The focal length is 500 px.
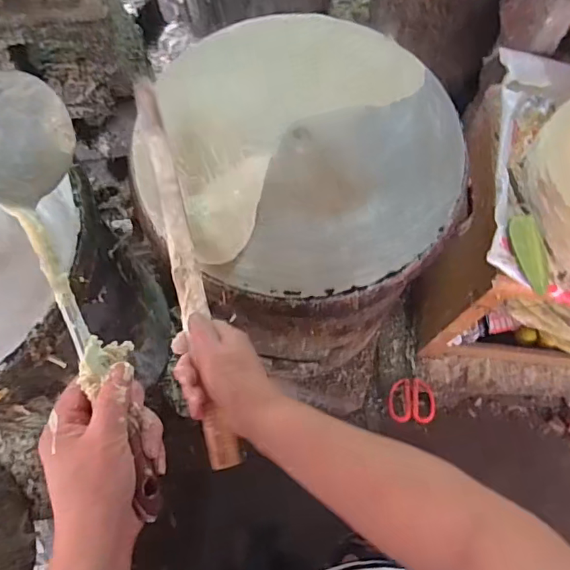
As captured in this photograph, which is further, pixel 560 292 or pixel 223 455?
pixel 560 292

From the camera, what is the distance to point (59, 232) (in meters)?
0.54

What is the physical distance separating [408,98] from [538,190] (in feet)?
0.90

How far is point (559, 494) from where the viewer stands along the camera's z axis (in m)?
1.23

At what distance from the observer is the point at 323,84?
597 mm

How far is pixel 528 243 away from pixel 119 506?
0.63 m

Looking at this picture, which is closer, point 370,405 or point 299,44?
point 299,44

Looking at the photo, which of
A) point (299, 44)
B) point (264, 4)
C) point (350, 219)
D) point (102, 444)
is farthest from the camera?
point (264, 4)

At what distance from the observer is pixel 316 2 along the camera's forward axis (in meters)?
1.23

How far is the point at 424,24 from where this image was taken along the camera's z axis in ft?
3.62

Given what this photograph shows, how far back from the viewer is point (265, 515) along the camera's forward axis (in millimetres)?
1190

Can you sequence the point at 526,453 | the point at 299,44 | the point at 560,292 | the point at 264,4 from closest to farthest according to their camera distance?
the point at 299,44 → the point at 560,292 → the point at 264,4 → the point at 526,453

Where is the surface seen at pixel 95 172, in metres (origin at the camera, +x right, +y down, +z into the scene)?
(-0.472, -0.281, 1.245)

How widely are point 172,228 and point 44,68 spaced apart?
0.63 meters

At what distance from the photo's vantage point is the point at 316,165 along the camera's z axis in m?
0.56

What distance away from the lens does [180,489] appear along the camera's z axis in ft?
3.78

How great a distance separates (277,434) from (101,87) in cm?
75.1

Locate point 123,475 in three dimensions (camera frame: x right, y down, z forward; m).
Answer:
(-0.107, 0.127, 0.332)

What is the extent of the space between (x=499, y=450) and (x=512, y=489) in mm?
97

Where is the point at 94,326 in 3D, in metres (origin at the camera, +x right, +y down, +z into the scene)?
(-0.242, 0.052, 0.633)

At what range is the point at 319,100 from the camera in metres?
0.59

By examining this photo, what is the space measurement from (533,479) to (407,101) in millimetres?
1087
